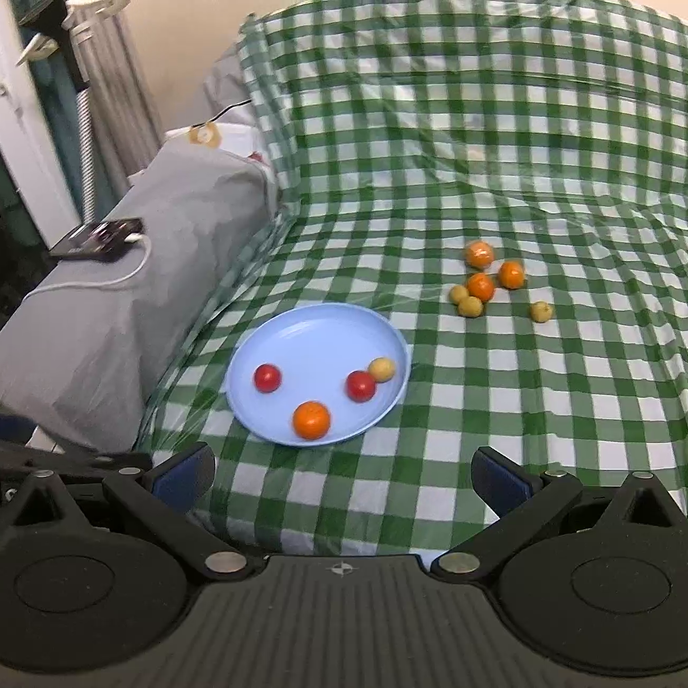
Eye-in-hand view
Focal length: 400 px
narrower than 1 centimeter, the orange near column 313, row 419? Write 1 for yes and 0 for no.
0
